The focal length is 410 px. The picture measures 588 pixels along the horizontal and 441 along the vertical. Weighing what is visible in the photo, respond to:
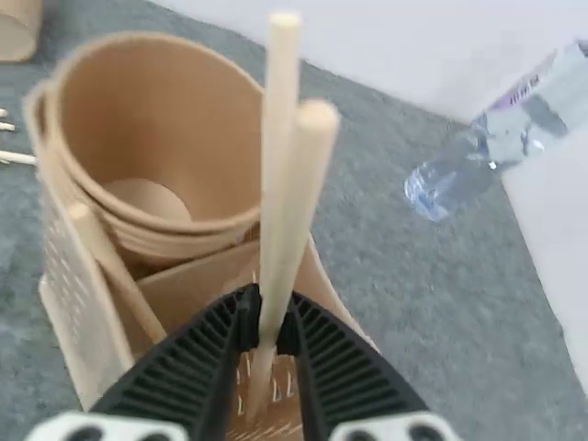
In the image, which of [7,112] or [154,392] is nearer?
[154,392]

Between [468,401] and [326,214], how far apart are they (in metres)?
0.201

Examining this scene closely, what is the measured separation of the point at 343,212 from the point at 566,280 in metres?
0.287

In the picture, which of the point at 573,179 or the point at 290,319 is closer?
the point at 290,319

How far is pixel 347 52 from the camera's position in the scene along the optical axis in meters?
0.498

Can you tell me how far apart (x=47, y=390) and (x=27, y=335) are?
0.033m

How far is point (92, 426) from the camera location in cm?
7.0

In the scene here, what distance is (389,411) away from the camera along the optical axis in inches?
3.21

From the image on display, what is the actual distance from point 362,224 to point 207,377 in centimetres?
32.2

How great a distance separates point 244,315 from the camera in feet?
0.372

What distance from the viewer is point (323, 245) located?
1.198ft

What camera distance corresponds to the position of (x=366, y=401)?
84mm

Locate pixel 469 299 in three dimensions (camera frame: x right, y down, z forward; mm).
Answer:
(166, 78, 416)

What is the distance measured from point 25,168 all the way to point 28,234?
0.051 meters

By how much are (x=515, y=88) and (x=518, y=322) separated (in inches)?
9.30

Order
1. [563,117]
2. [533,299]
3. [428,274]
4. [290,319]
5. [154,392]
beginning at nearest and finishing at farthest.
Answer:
[154,392], [290,319], [563,117], [428,274], [533,299]

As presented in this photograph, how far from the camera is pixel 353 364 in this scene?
0.093 m

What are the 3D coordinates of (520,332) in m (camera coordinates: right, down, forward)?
(0.223, 0.114, 0.427)

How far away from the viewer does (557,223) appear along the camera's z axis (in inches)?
19.64

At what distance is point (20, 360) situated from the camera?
0.748ft

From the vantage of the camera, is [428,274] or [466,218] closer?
[428,274]

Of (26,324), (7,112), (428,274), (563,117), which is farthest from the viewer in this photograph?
(428,274)

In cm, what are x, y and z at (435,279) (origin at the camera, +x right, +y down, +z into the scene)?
(12.9, 5.8, 40.7)
